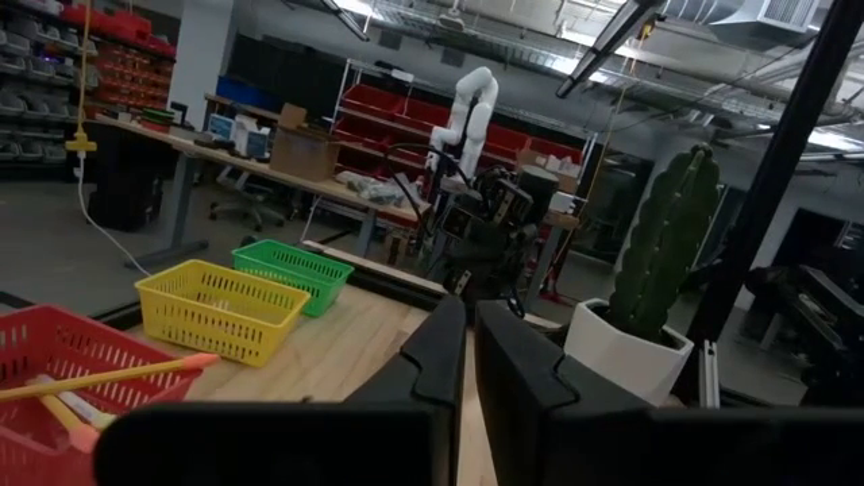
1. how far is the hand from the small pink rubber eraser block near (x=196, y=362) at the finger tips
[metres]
0.294 m.
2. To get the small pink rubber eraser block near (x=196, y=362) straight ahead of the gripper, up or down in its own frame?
Down.
